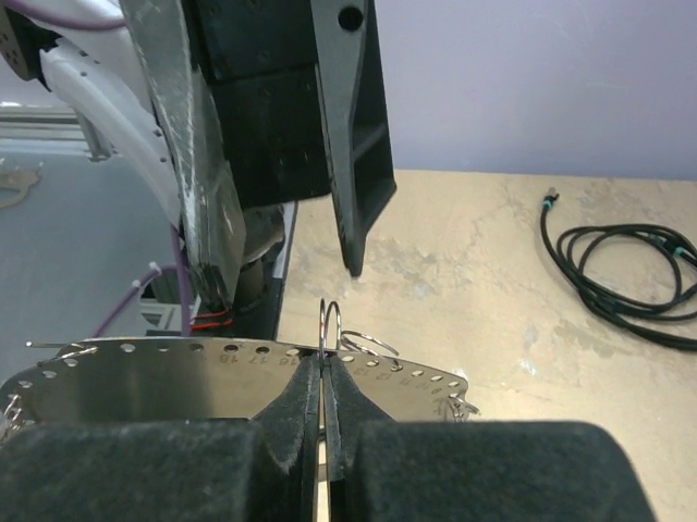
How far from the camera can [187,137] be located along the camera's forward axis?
0.13 meters

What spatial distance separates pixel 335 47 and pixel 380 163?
0.173 feet

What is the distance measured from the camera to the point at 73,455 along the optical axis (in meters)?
0.03

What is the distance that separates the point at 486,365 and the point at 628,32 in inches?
17.68

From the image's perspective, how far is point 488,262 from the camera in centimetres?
56.2

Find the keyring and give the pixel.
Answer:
(323, 326)

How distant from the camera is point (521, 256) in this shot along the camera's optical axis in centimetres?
57.2

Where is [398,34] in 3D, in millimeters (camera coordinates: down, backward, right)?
(-280, -589, 60)

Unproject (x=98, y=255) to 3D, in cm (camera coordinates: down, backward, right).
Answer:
(-0.7, -54.3, -29.5)

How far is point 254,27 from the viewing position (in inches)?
6.48

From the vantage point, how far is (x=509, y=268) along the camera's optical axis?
557 mm

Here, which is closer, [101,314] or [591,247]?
[101,314]

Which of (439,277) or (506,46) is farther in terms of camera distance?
(506,46)

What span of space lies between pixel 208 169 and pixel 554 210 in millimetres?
591

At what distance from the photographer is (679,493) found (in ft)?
1.26

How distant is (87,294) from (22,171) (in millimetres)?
279

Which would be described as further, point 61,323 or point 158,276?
point 158,276

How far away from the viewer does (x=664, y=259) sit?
57.3 centimetres
